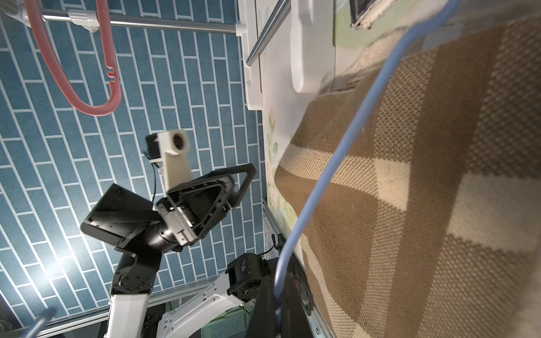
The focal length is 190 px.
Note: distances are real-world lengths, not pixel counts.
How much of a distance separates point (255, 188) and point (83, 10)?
611 millimetres

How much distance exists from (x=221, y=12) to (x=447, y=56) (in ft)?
2.048

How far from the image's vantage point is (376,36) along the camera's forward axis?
0.167 m

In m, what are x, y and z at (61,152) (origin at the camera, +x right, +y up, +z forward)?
(-0.569, 0.057, 0.510)

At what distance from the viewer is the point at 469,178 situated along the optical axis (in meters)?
0.078

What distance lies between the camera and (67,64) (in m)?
0.470

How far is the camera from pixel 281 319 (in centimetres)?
6.9

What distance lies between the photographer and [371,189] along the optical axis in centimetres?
12.0

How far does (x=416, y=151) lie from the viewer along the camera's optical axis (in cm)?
9.1

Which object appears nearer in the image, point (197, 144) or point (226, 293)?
point (226, 293)

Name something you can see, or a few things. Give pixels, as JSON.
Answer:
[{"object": "pink hanger", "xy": [115, 95]}]

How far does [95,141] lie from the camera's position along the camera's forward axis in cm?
52.8

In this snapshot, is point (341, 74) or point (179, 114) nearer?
point (341, 74)

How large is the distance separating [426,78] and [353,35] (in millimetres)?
146

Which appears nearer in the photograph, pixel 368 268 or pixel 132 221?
pixel 368 268

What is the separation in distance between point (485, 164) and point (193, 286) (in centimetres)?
88.7

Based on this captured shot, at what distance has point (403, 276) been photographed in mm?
108

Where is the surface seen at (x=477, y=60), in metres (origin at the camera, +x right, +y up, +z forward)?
(0.076, 0.040, 0.070)
